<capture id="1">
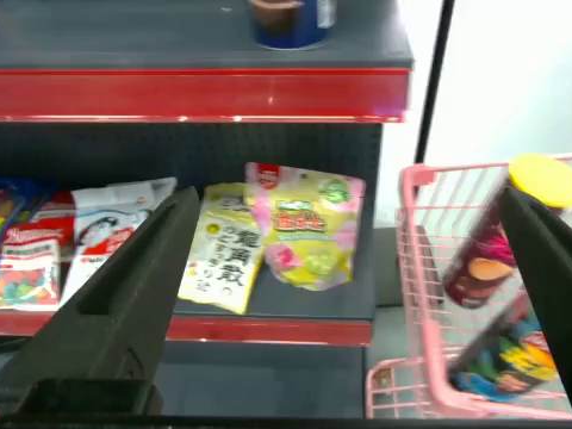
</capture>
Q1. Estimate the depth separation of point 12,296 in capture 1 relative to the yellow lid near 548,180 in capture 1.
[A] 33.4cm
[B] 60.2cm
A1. [A] 33.4cm

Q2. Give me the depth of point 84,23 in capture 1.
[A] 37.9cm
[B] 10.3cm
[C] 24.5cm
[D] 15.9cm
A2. [A] 37.9cm

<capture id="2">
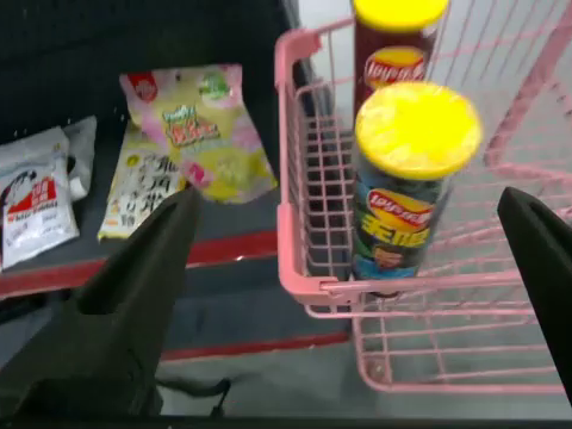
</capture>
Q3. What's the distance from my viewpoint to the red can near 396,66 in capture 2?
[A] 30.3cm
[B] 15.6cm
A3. [A] 30.3cm

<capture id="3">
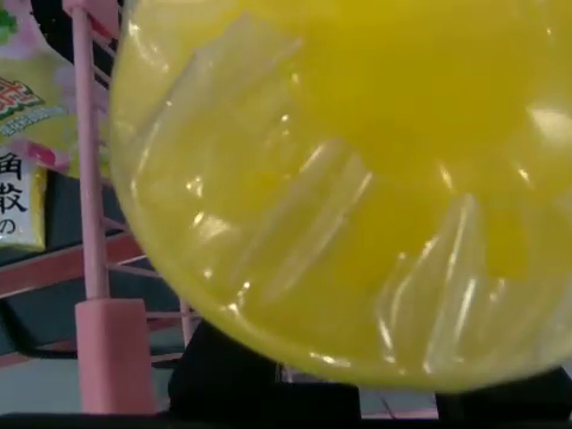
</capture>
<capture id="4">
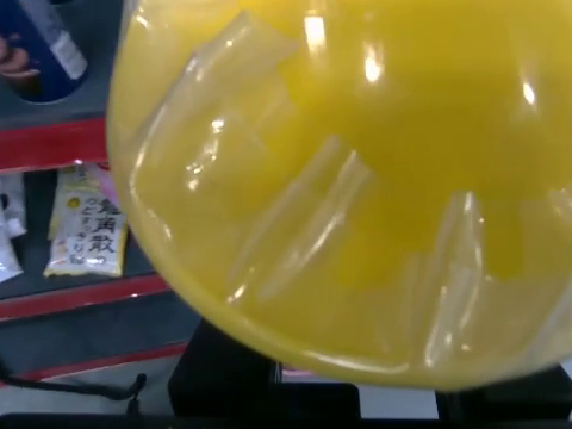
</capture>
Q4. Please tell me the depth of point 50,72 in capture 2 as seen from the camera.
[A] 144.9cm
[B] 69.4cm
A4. [B] 69.4cm

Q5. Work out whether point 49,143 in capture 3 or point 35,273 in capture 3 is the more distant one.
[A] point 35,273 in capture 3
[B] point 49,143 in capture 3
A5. [A] point 35,273 in capture 3

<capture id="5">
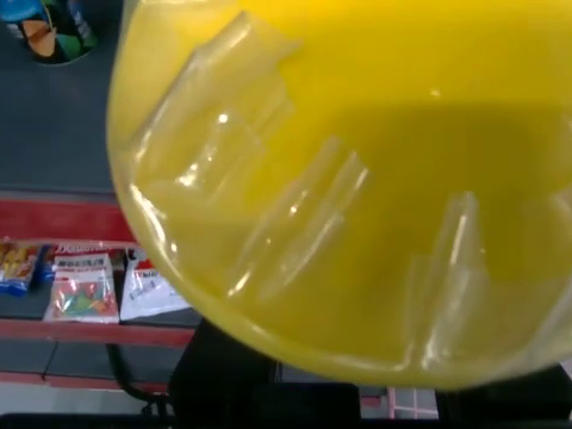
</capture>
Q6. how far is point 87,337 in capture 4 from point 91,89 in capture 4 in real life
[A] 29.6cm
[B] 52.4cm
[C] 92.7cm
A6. [C] 92.7cm

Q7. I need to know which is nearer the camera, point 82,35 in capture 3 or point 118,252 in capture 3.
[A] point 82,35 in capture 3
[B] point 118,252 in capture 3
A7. [A] point 82,35 in capture 3

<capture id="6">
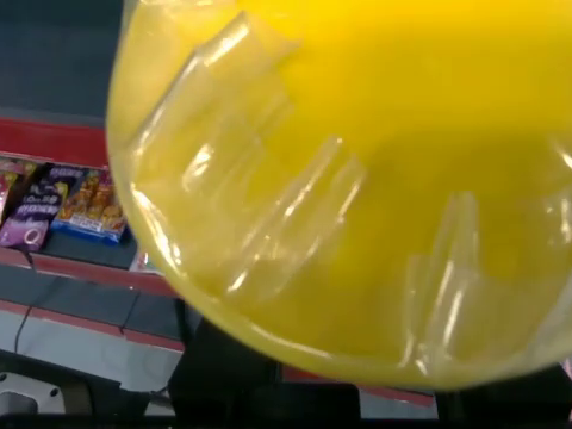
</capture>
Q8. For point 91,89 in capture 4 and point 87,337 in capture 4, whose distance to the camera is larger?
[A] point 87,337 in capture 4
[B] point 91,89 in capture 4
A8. [A] point 87,337 in capture 4

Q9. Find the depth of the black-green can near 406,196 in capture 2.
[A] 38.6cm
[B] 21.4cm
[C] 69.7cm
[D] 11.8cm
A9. [B] 21.4cm

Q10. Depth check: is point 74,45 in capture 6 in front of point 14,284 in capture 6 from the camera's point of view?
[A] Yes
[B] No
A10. [A] Yes

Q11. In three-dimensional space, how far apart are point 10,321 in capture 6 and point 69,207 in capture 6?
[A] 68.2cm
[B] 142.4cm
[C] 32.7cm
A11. [A] 68.2cm

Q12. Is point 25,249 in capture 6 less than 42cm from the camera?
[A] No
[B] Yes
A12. [A] No

